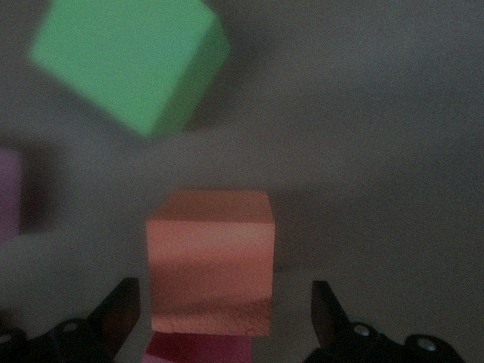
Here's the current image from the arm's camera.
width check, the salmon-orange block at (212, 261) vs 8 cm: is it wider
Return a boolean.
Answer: false
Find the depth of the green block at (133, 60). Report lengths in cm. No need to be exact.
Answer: It's roughly 12 cm from the lens.
